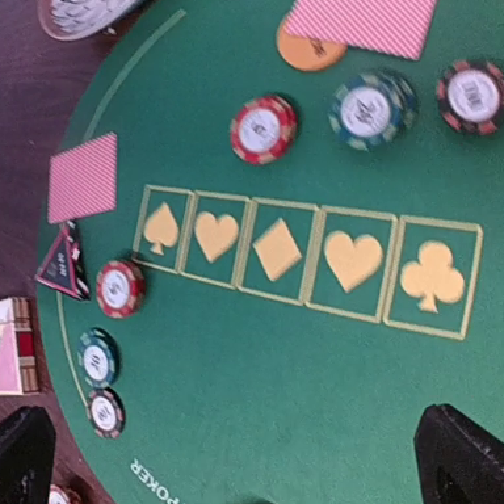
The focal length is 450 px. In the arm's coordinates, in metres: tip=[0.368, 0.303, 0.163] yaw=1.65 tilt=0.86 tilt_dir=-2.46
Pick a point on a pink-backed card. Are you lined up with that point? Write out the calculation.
Pink-backed card: at (355, 3)
Where the gripper would land, going straight down: (390, 367)
Error right in the image ~ 0.007 m, after correcting for the viewing angle (in raw pixels, the point is left of the landing spot)
Error up in the image ~ 0.213 m
Image right, in the arm's axes = (cos(yaw), sin(yaw)) = (cos(1.65), sin(1.65)) = (-0.079, 0.997)
Image up, in the arm's axes = (-sin(yaw), cos(yaw)) = (-0.997, -0.079)
Move = error right * image right + error up * image up = 0.007 * (-0.079, 0.997) + 0.213 * (-0.997, -0.079) = (-0.213, -0.010) m
Target = tip + move = (0.368, 0.303) + (-0.213, -0.010) = (0.155, 0.293) m
Distance to move = sqrt((-0.213)**2 + (-0.010)**2) = 0.213 m
Lined up (within 0.02 m)? 0.213 >= 0.02, so no
